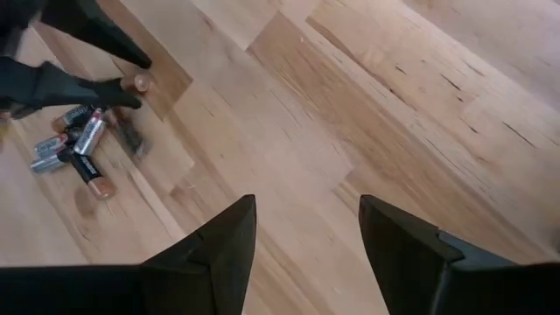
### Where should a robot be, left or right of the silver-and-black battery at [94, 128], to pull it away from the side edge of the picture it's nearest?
Right.

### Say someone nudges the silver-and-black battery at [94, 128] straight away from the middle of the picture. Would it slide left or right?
Left.

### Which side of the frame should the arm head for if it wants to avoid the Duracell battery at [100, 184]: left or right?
Right.

